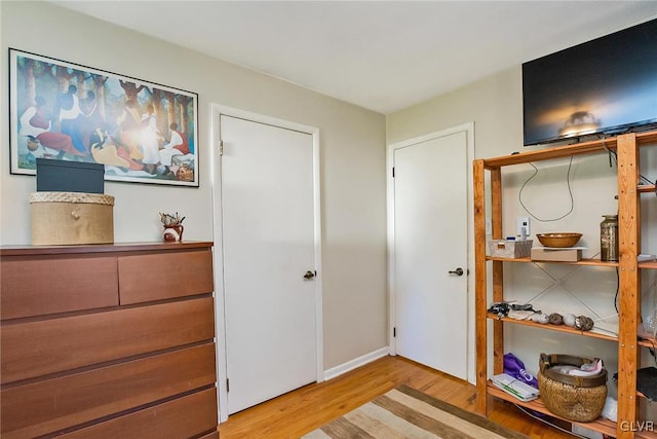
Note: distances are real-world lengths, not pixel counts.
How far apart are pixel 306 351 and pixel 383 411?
0.73 metres

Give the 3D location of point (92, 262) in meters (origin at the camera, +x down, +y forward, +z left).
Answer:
(0.18, 1.34, 0.99)

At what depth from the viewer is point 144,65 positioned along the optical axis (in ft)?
6.12

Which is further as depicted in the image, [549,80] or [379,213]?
[379,213]

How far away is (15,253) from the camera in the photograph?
1.20m

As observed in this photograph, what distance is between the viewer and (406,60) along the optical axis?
2172mm

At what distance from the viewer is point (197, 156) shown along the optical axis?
205 cm

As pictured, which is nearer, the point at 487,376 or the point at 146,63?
the point at 146,63

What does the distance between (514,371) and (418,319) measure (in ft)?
2.82

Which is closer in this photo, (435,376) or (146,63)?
(146,63)

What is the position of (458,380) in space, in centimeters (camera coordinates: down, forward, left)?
(132, 261, -107)

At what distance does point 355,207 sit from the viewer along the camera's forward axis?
2924mm

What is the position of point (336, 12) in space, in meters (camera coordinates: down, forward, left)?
(-1.09, 1.67, -0.04)

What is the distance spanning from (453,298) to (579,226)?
1046 millimetres

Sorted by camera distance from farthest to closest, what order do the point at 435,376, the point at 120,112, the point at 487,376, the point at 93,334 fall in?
the point at 435,376, the point at 487,376, the point at 120,112, the point at 93,334

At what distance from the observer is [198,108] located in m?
2.06

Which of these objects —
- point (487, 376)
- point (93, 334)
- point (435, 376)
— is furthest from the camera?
point (435, 376)

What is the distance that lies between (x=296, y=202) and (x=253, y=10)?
129cm

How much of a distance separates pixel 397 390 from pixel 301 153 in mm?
2012

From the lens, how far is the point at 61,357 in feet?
4.16

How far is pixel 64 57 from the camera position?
1.63 metres

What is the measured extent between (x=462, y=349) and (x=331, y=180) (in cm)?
178

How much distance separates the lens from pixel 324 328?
2.69m
